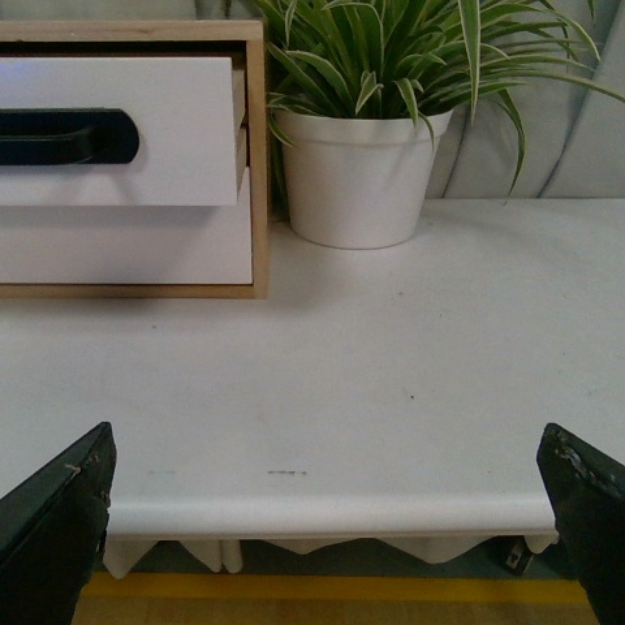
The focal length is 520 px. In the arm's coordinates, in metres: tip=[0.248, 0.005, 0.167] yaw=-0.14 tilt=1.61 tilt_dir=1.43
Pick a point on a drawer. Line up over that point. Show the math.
Drawer: pixel (182, 100)
Going straight down, the gripper lands: below the image
Gap right in the image ≈ -0.056 m
Gap up in the image ≈ 0.222 m
Image right, in the arm's axes = (cos(yaw), sin(yaw)) = (cos(-0.14), sin(-0.14)) = (0.990, -0.140)
Image up, in the arm's axes = (-sin(yaw), cos(yaw)) = (0.140, 0.990)
Move = gap right · image right + gap up · image up = -0.056 · (0.990, -0.140) + 0.222 · (0.140, 0.990) = (-0.024, 0.228) m
New position = tip + move = (0.248, 0.005) + (-0.024, 0.228) = (0.224, 0.233) m
Distance to move = √((-0.024)² + 0.228²) = 0.229 m
Lined up before the move (within 0.02 m)? 0.229 ≥ 0.02, so no
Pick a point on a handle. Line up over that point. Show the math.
Handle: pixel (34, 136)
Going straight down, the gripper lands: below the image
Gap right in the image ≈ -0.136 m
Gap up in the image ≈ 0.211 m
Image right, in the arm's axes = (cos(yaw), sin(yaw)) = (cos(-0.14), sin(-0.14)) = (0.990, -0.140)
Image up, in the arm's axes = (-sin(yaw), cos(yaw)) = (0.140, 0.990)
Move = gap right · image right + gap up · image up = -0.136 · (0.990, -0.140) + 0.211 · (0.140, 0.990) = (-0.105, 0.228) m
New position = tip + move = (0.248, 0.005) + (-0.105, 0.228) = (0.143, 0.233) m
Distance to move = √((-0.105)² + 0.228²) = 0.251 m
Lined up before the move (within 0.02 m)? 0.251 ≥ 0.02, so no
